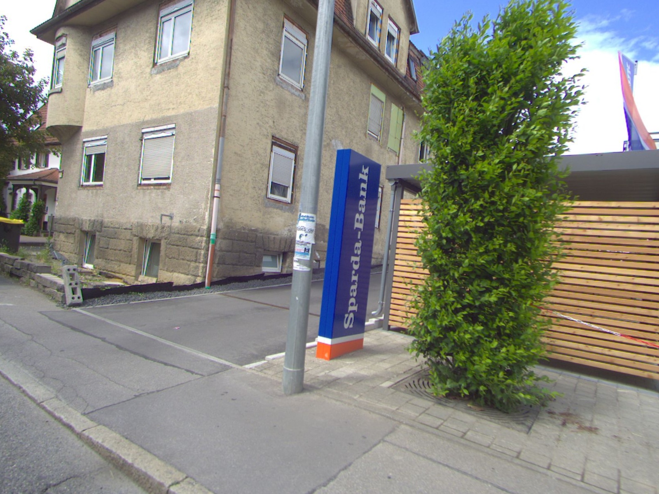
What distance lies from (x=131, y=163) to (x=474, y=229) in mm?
10827

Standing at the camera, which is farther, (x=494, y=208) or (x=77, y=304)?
(x=77, y=304)

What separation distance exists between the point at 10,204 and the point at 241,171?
29.0m

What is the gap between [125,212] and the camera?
11.8 meters

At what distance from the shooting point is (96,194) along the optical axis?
1288 cm

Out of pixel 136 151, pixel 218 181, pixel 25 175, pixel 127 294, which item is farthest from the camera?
pixel 25 175

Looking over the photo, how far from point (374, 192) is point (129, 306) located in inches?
204

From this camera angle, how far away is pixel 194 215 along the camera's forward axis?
9966 mm

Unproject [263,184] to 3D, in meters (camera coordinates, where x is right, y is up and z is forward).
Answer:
(-1.79, 1.62, 11.06)

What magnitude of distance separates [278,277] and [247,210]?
2184mm

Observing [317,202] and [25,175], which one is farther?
[25,175]

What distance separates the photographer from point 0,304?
6.77 m

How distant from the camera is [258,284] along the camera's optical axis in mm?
10817

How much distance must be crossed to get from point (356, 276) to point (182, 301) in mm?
4656

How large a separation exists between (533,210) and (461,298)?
3.37 ft

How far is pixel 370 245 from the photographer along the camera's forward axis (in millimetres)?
5454

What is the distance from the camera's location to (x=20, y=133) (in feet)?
58.6

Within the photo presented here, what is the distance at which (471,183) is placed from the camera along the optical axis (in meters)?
3.92

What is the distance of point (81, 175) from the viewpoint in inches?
536

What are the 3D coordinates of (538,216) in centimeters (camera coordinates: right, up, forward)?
(188, 26, 364)

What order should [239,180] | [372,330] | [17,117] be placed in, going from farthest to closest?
1. [17,117]
2. [239,180]
3. [372,330]

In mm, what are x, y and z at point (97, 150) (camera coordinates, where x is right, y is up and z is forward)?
(-7406, 2969, 13089)

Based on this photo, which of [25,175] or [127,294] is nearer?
[127,294]
